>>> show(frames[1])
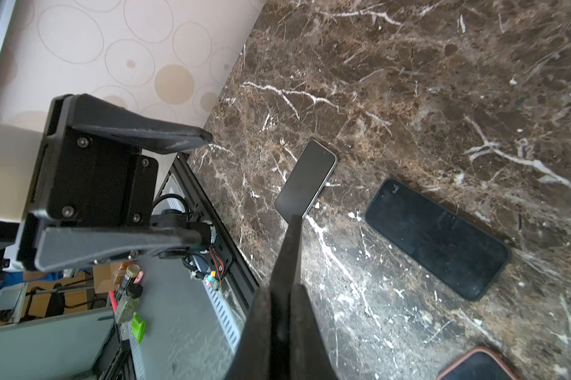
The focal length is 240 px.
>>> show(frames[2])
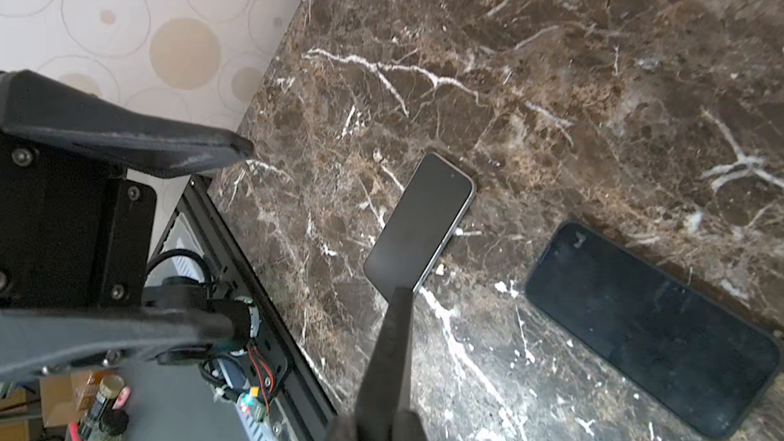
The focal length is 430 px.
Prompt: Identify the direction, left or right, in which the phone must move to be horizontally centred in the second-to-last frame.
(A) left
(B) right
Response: (A)

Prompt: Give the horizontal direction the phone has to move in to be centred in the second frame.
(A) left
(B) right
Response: (A)

